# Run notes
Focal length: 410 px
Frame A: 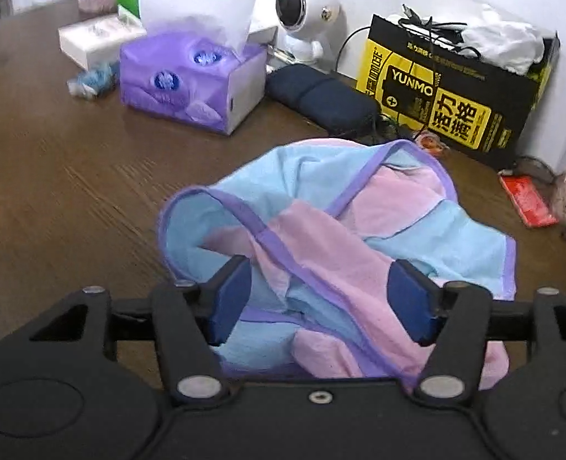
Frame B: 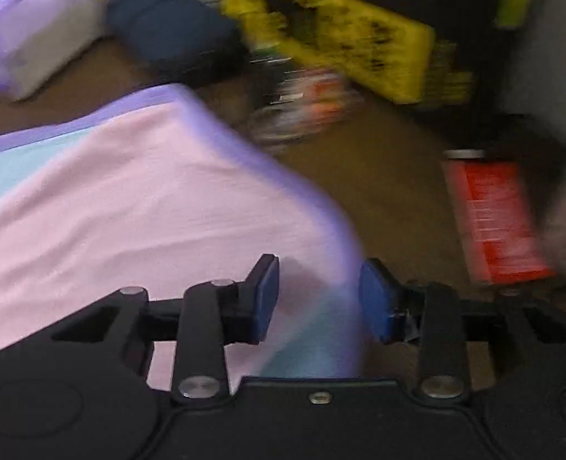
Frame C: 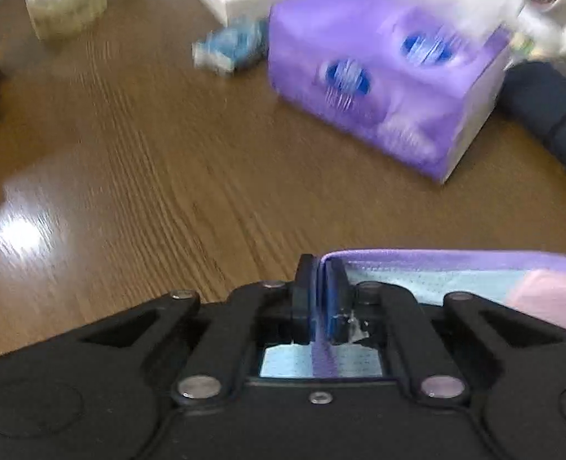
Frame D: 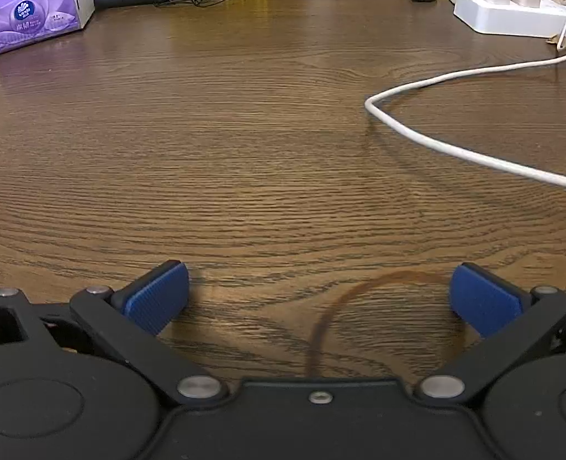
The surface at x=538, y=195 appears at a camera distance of 17.9 cm.
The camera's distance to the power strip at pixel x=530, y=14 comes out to 31.5 cm.
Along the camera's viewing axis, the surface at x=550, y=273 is 14.7 cm out.
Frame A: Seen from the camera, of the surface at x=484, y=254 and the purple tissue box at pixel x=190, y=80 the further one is the purple tissue box at pixel x=190, y=80.
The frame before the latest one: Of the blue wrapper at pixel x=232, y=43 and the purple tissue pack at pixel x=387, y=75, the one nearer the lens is the purple tissue pack.
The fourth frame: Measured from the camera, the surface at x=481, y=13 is 32.0 cm away.
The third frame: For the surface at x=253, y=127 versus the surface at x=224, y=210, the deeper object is the surface at x=253, y=127.
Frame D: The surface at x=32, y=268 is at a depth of 16.7 cm.
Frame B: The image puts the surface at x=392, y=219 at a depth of 18.5 cm.
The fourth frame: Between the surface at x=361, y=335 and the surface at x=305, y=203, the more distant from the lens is the surface at x=305, y=203.
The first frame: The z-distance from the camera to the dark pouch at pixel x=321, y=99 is 40.5 cm.
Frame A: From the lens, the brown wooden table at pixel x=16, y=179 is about 31.3 cm away.
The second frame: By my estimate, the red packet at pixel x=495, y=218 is 18.0 cm from the camera.
